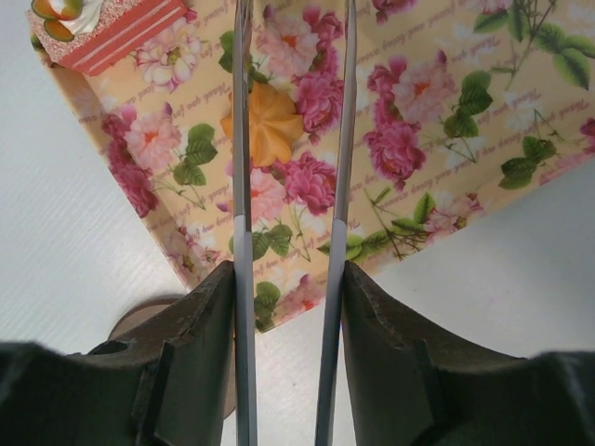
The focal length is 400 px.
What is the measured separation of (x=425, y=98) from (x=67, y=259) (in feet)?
0.747

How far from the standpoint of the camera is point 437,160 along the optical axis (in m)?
0.219

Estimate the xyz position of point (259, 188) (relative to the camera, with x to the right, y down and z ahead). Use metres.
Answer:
(-0.021, -0.019, 0.224)

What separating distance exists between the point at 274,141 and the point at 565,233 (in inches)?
6.75

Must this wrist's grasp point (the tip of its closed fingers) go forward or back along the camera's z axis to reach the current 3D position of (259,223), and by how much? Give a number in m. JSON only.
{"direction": "forward", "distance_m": 0.079}

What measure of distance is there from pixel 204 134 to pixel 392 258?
0.404ft

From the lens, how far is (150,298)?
0.798 feet

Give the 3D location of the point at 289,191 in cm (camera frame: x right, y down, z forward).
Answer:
(-0.5, -1.7, 22.4)

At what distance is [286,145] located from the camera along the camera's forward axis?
0.690 feet

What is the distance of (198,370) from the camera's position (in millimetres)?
78

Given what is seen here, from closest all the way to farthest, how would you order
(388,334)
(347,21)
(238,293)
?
(388,334), (238,293), (347,21)

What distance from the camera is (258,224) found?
0.750 ft

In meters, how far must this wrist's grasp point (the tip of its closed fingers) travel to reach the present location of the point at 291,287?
0.089

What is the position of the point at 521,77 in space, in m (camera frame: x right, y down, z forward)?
(0.117, -0.076, 0.209)

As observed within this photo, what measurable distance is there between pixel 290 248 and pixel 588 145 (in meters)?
0.165

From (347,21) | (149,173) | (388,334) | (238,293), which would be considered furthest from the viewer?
(149,173)

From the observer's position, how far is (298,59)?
0.691ft

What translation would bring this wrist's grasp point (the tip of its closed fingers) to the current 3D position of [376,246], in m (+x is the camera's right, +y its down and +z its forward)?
(0.047, -0.003, 0.079)

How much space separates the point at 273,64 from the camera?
0.695 ft

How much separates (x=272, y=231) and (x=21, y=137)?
6.13 inches

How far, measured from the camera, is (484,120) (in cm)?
21.4

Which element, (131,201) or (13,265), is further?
(13,265)

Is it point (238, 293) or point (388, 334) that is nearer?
point (388, 334)

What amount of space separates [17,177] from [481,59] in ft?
0.881

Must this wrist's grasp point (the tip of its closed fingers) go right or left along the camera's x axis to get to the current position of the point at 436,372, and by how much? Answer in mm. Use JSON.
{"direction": "right", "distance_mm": 21}

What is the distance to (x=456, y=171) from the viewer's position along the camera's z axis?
22.0cm
